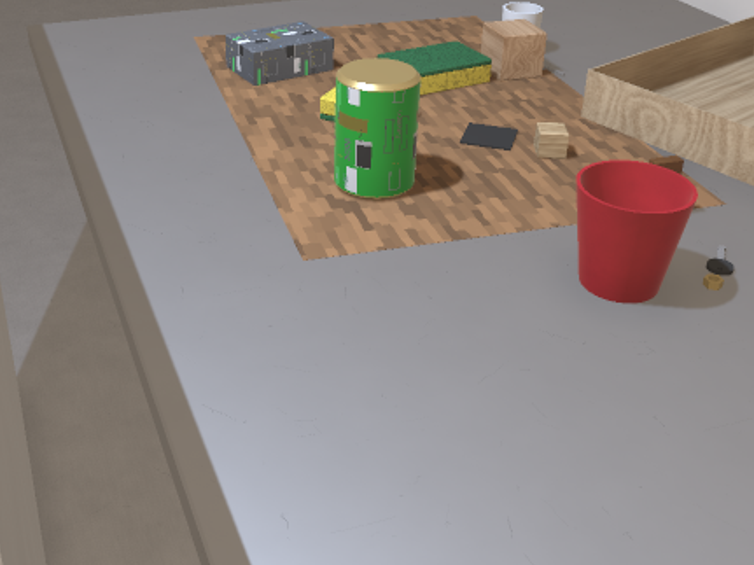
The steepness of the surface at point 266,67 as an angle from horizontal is 90°.
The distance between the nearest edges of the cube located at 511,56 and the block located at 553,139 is 18.0 cm.
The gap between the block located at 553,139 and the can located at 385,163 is 13.5 cm.
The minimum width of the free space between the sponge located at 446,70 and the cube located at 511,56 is 1.2 cm.
